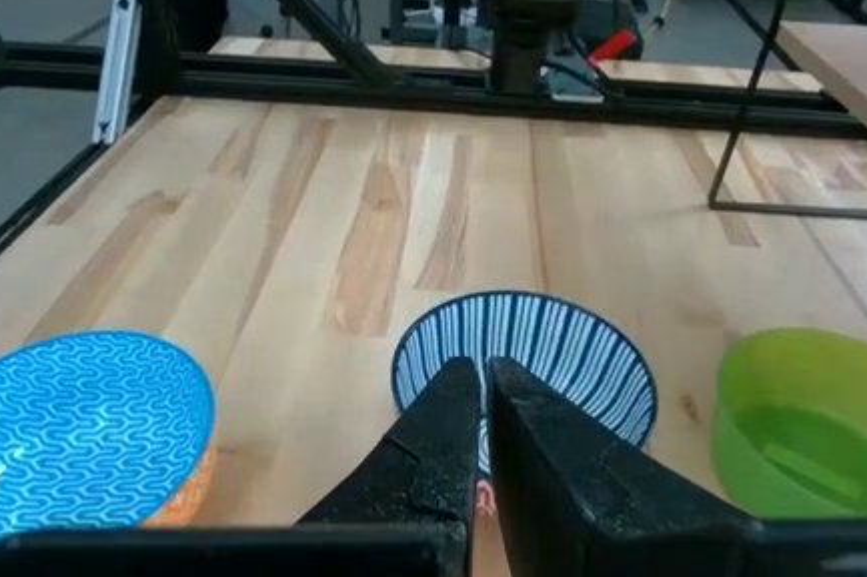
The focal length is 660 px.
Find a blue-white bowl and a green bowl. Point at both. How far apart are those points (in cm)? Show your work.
Blue-white bowl: at (529, 327), depth ≈ 33.3 cm
Green bowl: at (849, 441), depth ≈ 33.2 cm
Gap in the image plane ≈ 17.5 cm
Depth gap = 33.3 - 33.2 = 0.1 cm
Distance = sqrt(gap in the image plane^2 + depth gap^2) = sqrt(17.5^2 + 0.1^2) = 17.5 cm
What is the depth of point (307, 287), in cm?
42.4
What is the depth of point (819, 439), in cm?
33.4
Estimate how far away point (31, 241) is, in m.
0.451
